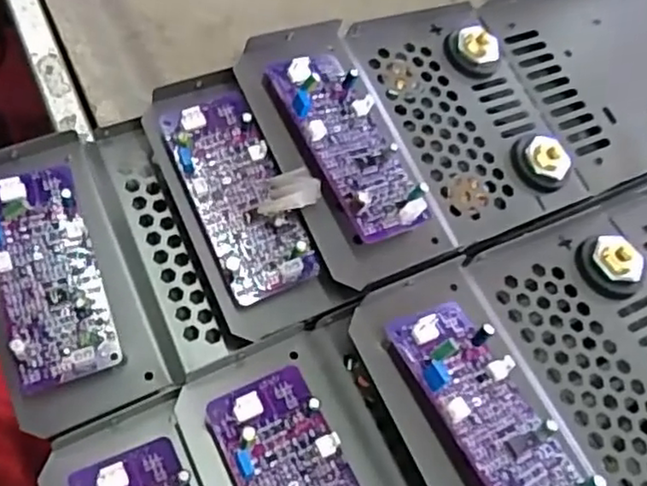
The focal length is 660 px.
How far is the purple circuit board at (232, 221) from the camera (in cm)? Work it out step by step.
Edge pixels: (195, 102), (281, 290)
True size: about 10.9 cm
Size in the image = sqrt((281 - 195)^2 + (290 - 102)^2) = 207 px
Distance from the camera = focal length * true size / size in the image = 660 * 10.9 / 207 = 34.8 cm
